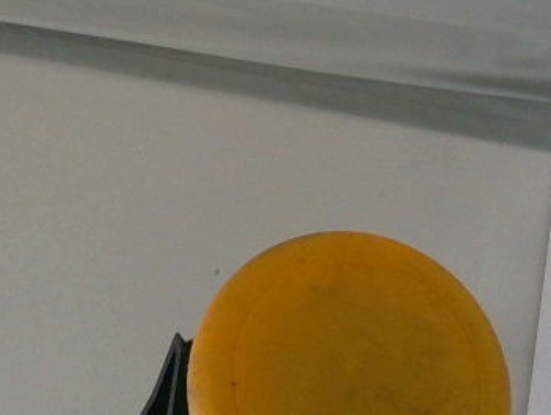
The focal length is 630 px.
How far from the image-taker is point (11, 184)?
2.657ft

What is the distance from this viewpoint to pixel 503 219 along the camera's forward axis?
0.815 m

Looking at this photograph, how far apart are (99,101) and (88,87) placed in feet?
0.082

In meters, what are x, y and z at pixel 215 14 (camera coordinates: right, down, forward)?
(-0.069, -0.218, 0.726)

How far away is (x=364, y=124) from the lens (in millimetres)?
834

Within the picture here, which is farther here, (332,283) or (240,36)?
(240,36)

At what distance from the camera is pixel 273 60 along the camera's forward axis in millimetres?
809

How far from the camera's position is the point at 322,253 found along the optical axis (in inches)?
2.95

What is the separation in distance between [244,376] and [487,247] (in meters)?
0.789

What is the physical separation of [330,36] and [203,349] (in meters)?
0.709

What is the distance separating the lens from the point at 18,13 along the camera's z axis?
0.779 meters

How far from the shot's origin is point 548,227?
32.05 inches

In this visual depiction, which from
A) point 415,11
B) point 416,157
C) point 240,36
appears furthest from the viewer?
point 416,157

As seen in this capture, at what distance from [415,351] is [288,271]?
0.056 ft

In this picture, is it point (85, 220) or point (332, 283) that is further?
point (85, 220)

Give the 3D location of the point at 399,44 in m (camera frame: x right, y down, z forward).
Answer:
(0.143, -0.188, 0.749)

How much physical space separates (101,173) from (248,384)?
783 mm

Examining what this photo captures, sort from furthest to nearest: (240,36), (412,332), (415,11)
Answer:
(240,36), (415,11), (412,332)

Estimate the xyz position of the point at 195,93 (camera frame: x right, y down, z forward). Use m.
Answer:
(-0.106, -0.149, 0.836)

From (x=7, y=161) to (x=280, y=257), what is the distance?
824mm

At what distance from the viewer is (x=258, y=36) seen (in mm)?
760

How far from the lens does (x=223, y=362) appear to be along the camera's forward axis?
0.225 ft
